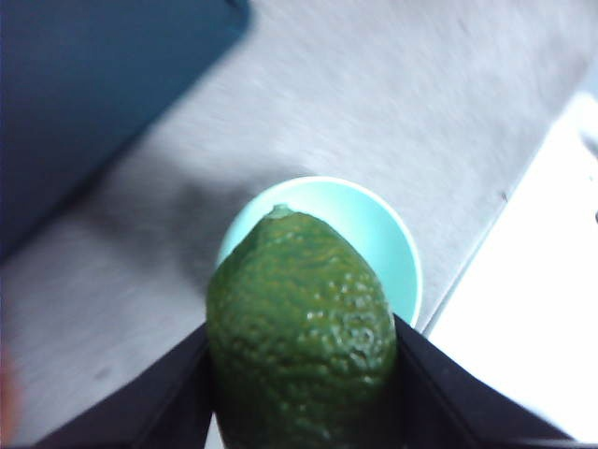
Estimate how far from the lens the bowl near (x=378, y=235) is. The bowl near (x=378, y=235) sits about 27.3 centimeters away.
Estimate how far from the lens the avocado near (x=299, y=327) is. The avocado near (x=299, y=327) sits about 8.9 centimeters away.
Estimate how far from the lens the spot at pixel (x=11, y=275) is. The spot at pixel (x=11, y=275) sits about 24.5 centimeters away.
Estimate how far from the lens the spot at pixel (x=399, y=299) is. The spot at pixel (x=399, y=299) sits about 26.3 centimeters away.
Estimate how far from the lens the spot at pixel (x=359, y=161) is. The spot at pixel (x=359, y=161) sits about 32.4 centimeters away.
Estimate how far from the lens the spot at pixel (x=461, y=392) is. The spot at pixel (x=461, y=392) sits about 8.0 centimeters away.
